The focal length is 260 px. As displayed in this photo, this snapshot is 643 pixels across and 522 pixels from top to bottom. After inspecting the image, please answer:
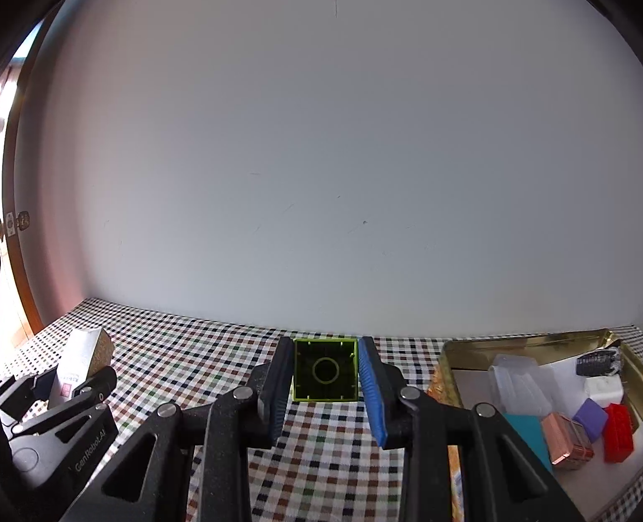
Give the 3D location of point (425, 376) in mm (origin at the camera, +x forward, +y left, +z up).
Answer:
(216, -101, -111)

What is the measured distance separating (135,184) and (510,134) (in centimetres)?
47.4

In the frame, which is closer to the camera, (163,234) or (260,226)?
(260,226)

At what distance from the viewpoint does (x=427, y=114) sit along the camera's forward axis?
0.681 ft

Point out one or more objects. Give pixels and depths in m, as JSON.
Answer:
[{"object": "stiff brick", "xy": [325, 370], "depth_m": 0.113}, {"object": "tin", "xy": [530, 338], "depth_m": 0.177}]

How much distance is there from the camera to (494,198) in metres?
0.22

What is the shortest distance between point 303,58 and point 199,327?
0.34m

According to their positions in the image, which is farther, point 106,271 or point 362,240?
point 106,271

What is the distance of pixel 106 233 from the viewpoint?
323 millimetres

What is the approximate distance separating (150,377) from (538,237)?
458mm

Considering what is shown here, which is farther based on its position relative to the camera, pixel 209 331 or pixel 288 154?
pixel 209 331

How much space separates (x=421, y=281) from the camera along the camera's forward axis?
0.857 ft

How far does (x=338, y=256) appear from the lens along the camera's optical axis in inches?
10.62

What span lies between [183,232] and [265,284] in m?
0.13

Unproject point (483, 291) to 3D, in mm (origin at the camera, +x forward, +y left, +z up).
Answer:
(251, -185, -32)

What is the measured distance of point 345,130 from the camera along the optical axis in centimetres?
22.9

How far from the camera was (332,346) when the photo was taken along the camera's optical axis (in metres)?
0.12

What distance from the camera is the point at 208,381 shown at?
0.697ft
